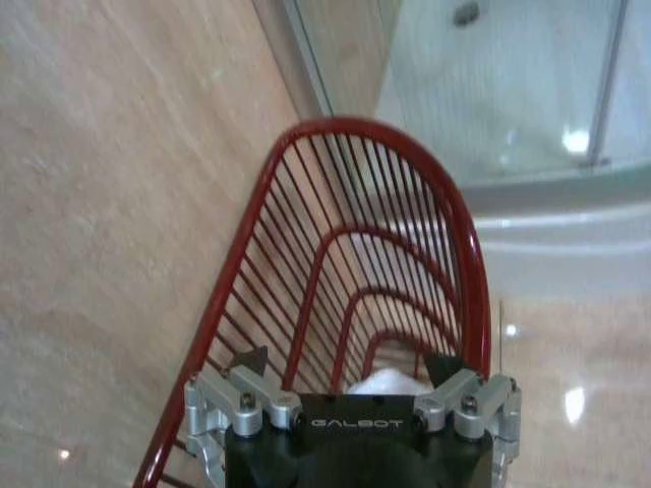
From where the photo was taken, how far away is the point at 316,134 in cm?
34.5

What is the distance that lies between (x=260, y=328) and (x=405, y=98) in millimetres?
272

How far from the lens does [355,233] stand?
0.425m

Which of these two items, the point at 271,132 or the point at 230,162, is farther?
the point at 271,132

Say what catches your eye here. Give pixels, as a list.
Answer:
- towel [387,382]

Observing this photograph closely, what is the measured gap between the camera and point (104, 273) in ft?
0.719

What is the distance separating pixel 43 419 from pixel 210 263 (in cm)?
13.8

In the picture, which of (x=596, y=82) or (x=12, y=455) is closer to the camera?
(x=12, y=455)

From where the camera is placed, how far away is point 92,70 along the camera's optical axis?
213mm

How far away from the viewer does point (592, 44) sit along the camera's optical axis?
1.090ft

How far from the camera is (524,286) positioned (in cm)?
50.2

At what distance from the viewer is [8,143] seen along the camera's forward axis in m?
0.177

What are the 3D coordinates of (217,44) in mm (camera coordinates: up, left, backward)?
(141, 108, -306)

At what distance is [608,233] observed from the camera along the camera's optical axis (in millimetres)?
423

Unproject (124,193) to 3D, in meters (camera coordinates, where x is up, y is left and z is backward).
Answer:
(0.028, 0.147, -0.232)

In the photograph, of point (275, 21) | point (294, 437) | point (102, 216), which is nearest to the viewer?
point (294, 437)

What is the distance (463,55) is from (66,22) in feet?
1.162

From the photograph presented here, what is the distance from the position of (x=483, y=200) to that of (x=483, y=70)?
0.457ft
